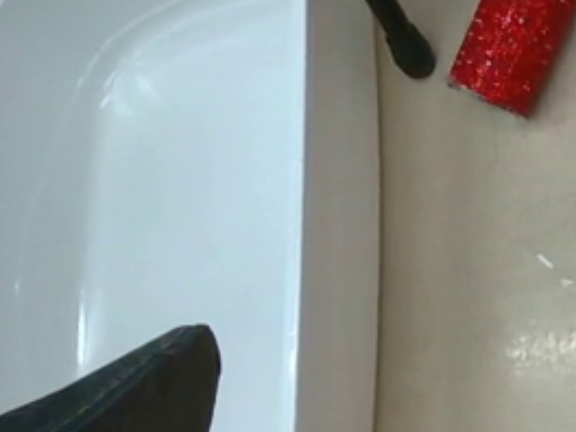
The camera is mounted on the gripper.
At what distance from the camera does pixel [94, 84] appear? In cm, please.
59 cm
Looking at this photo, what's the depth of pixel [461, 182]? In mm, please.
392 mm
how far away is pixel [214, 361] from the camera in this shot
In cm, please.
16 cm
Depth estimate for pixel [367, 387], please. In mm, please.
385 mm
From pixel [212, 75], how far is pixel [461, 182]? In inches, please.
8 in
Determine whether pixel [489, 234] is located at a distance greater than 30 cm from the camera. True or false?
true
